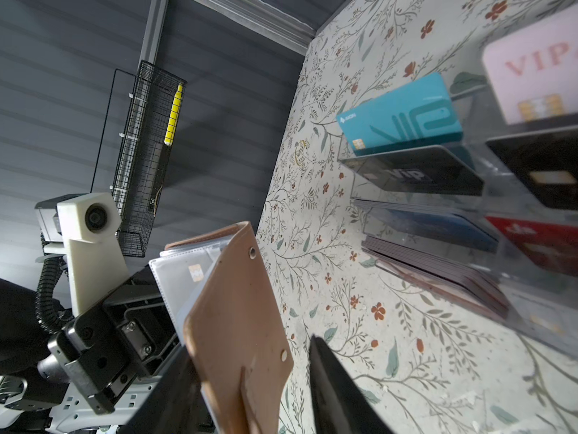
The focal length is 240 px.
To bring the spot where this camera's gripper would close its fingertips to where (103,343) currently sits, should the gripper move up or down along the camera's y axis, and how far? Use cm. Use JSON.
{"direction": "down", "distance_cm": 3.6}

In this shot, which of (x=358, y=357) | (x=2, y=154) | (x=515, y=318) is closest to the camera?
(x=515, y=318)

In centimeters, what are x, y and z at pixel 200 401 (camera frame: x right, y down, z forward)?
(-3.4, 6.5, 8.9)

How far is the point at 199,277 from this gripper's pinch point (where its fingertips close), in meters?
0.072

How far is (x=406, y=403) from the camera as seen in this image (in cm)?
22.0

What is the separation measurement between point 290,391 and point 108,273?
30.8 cm

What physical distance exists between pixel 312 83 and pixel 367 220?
0.383 meters

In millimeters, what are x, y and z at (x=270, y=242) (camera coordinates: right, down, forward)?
(-49, 57, 577)

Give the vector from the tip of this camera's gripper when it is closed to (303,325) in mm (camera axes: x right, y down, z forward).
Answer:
(34, 105, 283)

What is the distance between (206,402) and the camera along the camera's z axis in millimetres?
79

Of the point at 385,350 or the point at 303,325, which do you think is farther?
the point at 303,325

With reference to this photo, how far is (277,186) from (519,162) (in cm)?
51.9

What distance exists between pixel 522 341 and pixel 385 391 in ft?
0.385

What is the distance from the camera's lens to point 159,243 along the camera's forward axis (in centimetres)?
64.8

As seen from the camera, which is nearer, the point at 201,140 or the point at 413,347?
the point at 413,347

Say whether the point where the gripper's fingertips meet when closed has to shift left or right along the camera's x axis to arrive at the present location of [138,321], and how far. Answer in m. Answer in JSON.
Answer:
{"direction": "left", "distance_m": 0.097}

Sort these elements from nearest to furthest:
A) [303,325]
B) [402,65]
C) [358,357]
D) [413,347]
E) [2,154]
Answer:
[413,347] → [358,357] → [402,65] → [303,325] → [2,154]

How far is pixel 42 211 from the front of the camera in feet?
0.502

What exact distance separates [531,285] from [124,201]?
703 mm

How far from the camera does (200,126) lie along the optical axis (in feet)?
2.054

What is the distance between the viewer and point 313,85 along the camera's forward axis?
21.61 inches

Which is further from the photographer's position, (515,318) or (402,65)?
(402,65)

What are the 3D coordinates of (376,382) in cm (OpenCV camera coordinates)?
(8.1, 14.7, 24.8)

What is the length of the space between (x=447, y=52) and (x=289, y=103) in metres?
0.493

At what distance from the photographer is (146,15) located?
524mm

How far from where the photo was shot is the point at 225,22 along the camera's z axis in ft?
1.967

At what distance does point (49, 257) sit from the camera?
0.172m
